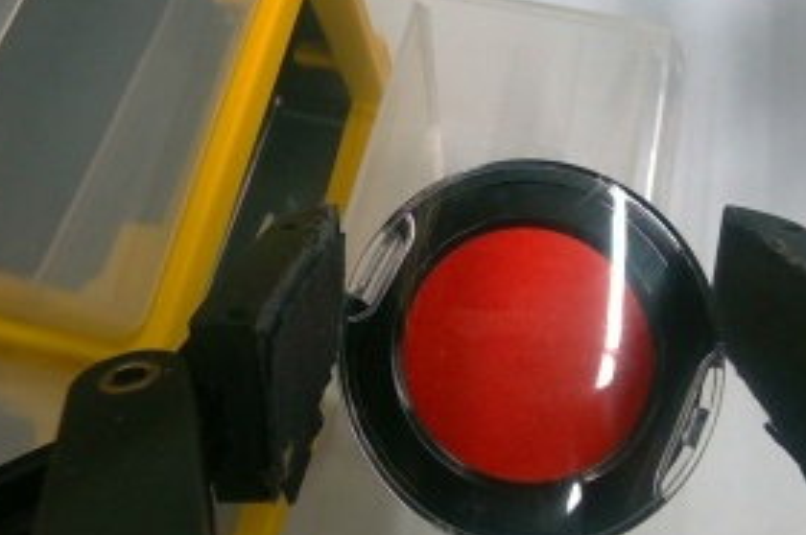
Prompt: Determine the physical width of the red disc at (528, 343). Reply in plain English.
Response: 1.3 in

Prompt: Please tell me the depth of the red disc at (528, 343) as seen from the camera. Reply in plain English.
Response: Approximately 3.4 in.

